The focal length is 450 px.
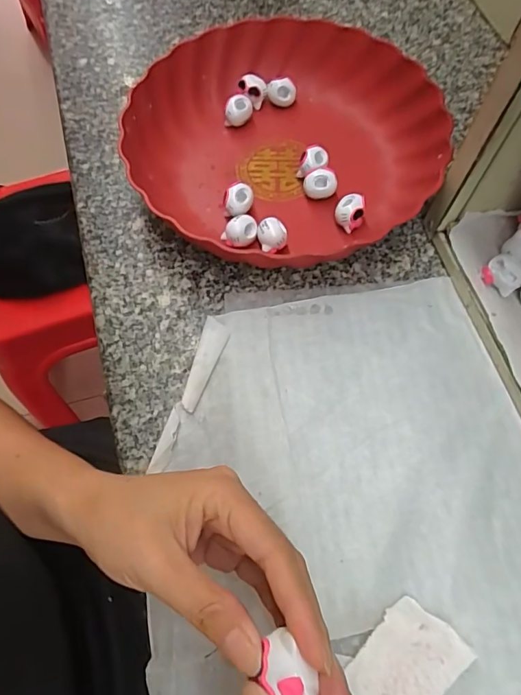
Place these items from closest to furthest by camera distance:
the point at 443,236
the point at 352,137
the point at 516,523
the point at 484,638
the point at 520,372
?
the point at 484,638 < the point at 516,523 < the point at 520,372 < the point at 443,236 < the point at 352,137

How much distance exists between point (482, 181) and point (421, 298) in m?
0.083

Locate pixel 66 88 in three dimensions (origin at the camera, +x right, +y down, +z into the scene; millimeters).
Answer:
(-189, -251, 447)

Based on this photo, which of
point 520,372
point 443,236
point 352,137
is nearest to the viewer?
point 520,372

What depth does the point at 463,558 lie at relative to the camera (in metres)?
0.263

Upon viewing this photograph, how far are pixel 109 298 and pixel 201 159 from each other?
154 mm

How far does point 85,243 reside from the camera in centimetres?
36.3

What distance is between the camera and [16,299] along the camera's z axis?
2.135ft

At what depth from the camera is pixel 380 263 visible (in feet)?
1.169

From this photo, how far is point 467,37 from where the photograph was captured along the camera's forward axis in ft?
1.560

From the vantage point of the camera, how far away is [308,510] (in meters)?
0.272

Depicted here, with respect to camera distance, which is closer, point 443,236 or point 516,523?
point 516,523

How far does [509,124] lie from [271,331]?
18.4cm

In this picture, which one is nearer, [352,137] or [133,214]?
[133,214]

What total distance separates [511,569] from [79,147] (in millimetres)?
459

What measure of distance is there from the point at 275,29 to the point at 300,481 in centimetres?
38.2

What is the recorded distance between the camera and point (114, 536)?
0.593ft

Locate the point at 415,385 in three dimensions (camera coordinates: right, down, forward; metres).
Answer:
(0.104, 0.026, 0.310)

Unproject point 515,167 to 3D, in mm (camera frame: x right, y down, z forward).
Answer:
(164, -115, 307)

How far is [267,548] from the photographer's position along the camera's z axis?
167 millimetres

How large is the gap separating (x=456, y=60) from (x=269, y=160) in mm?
222

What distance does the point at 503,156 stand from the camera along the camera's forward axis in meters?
0.297
